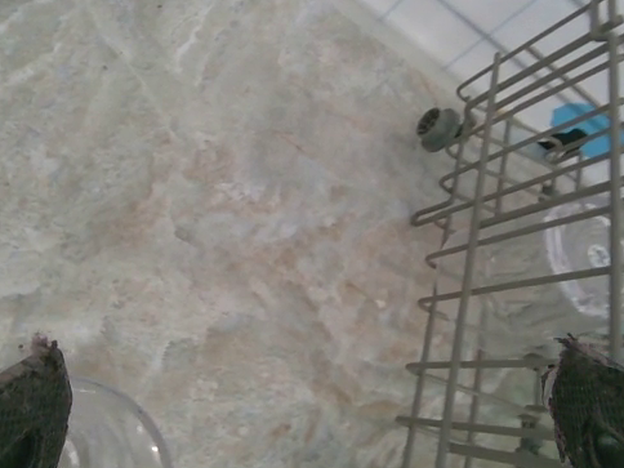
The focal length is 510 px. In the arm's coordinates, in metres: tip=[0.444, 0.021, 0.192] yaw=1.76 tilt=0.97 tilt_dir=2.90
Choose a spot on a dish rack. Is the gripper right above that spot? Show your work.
Dish rack: pixel (480, 449)
Spot straight below the gripper: (112, 388)
Error right in the image ~ 0.234 m
Error up in the image ~ -0.036 m
Image right, in the arm's axes = (cos(yaw), sin(yaw)) = (cos(1.76), sin(1.76)) = (-0.188, 0.982)
Image up, in the arm's axes = (-sin(yaw), cos(yaw)) = (-0.982, -0.188)
Move = error right * image right + error up * image up = 0.234 * (-0.188, 0.982) + (-0.036) * (-0.982, -0.188) = (-0.009, 0.237) m
New position = tip + move = (0.444, 0.021) + (-0.009, 0.237) = (0.435, 0.258) m
Distance to move = sqrt((-0.009)**2 + 0.237**2) = 0.237 m
Lined up (within 0.02 m)? 0.237 >= 0.02, so no
